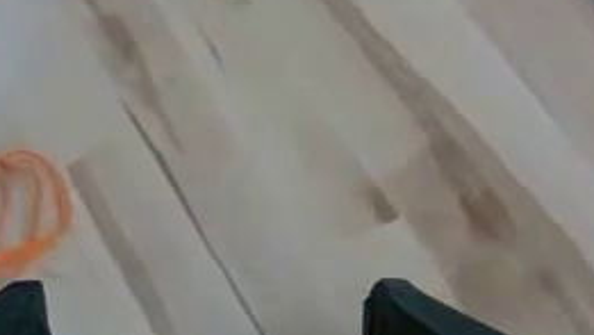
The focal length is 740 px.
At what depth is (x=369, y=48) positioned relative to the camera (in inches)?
15.71

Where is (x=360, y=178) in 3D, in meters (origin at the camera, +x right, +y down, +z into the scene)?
(0.030, 0.006, 0.379)

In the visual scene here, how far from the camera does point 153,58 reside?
39.5 cm

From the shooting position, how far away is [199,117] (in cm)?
38.7

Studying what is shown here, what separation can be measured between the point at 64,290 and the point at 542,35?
27.2cm

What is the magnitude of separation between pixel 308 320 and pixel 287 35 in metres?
0.149

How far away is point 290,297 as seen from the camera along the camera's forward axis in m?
0.361

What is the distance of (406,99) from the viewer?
392 millimetres

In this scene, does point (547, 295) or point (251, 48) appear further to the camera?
point (251, 48)

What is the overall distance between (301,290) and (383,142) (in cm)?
8.5

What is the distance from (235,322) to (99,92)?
14.2 centimetres

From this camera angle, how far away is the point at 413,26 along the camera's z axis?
40.3 centimetres

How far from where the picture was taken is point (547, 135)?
0.387m

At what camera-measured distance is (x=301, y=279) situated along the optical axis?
0.364 meters

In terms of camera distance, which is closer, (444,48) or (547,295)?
(547,295)

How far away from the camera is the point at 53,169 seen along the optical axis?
37.6cm

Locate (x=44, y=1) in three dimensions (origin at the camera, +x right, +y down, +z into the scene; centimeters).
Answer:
(-14.3, -9.5, 40.4)

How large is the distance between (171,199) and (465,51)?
0.546 ft

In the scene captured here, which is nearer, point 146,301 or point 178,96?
point 146,301

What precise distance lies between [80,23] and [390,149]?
180mm

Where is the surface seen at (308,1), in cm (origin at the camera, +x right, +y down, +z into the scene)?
(0.4, -8.8, 40.6)
